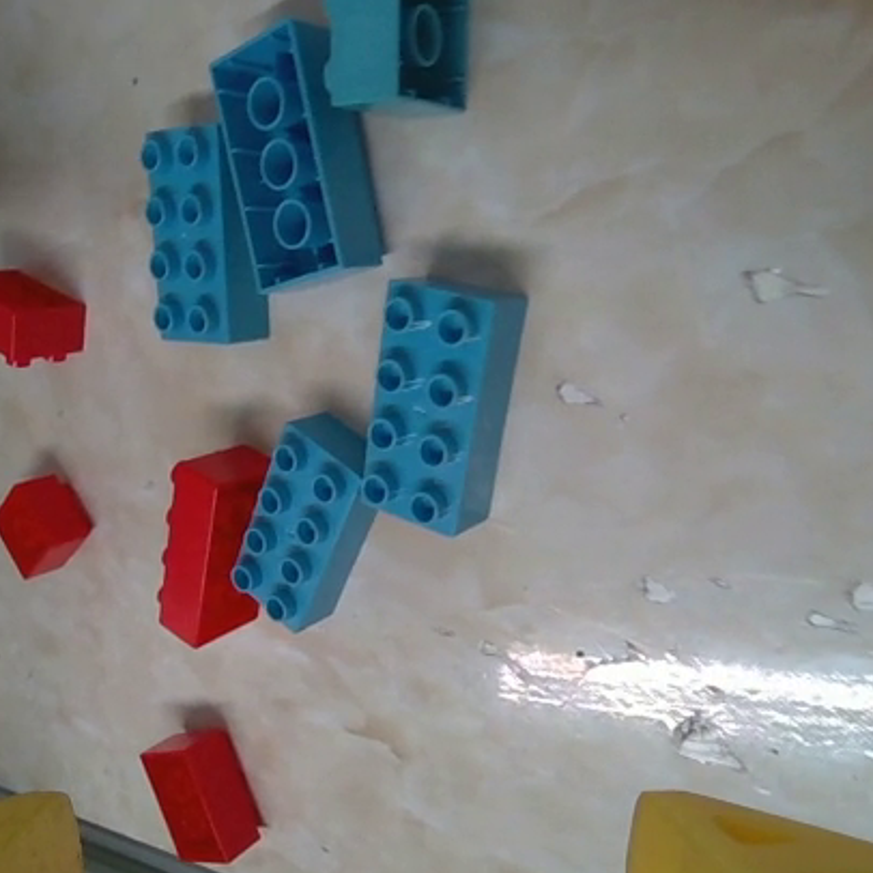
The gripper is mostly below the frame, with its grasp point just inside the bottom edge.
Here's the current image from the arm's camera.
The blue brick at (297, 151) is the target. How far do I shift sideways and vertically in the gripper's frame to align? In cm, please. The gripper should go 1.3cm to the left and 6.2cm up.
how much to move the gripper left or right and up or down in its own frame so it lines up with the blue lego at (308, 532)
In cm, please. The sideways and vertical offset from the gripper's axis to the blue lego at (308, 532) is 1.2cm to the left and 4.5cm down.
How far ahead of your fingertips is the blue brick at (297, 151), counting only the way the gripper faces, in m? Roughly 0.174m.
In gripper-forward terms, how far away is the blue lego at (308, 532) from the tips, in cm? 16.2cm in the pointing direction.
